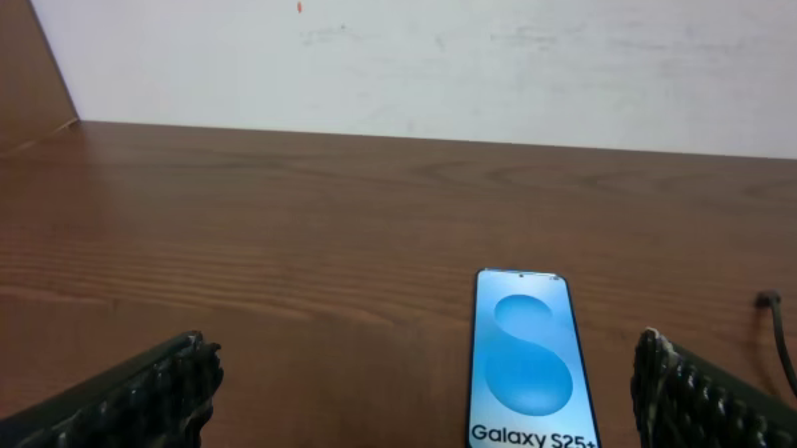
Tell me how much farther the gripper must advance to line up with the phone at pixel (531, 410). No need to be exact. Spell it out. eleven centimetres
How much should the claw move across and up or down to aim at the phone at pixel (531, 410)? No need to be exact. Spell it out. right: six centimetres and down: fifteen centimetres
